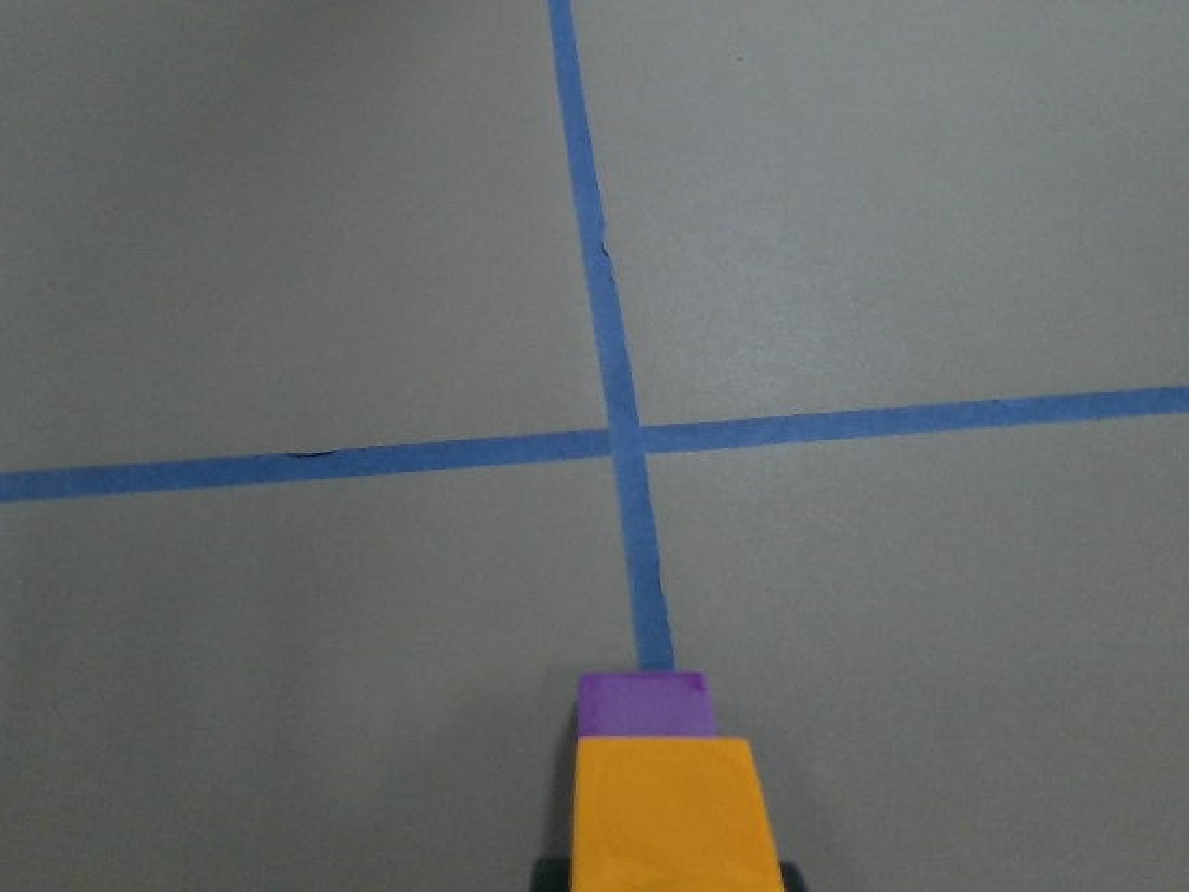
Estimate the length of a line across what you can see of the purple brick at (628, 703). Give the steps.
Real size ≈ 3.1 cm
Edge pixels: (578, 703), (710, 703)
Apparent size = 710 - 578 = 132 px
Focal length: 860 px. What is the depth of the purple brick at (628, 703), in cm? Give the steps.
Depth = focal length · real size / apparent size = 860 · 3.1 / 132 = 20.2 cm
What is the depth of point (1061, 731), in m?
0.223
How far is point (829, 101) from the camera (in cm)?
35.2
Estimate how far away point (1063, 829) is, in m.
0.211
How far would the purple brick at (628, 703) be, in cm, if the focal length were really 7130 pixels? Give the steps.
Depth = focal length · real size / apparent size = 7130 · 3.1 / 132 = 167.4 cm
